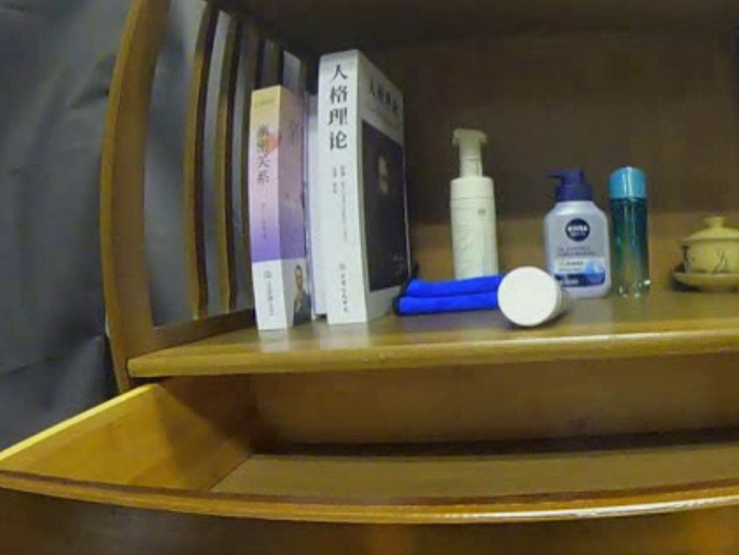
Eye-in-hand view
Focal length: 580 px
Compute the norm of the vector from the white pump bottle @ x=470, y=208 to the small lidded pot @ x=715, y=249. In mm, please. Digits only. 239
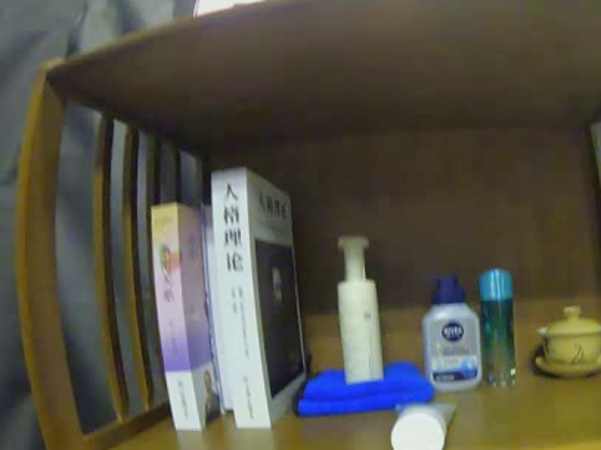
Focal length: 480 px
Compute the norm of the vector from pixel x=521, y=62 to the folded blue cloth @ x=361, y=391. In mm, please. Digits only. 402
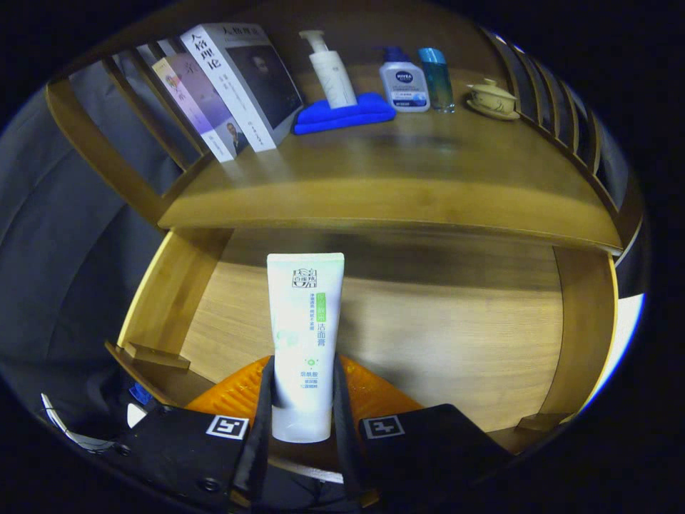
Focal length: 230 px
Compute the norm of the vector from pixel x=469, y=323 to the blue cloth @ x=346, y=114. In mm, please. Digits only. 322
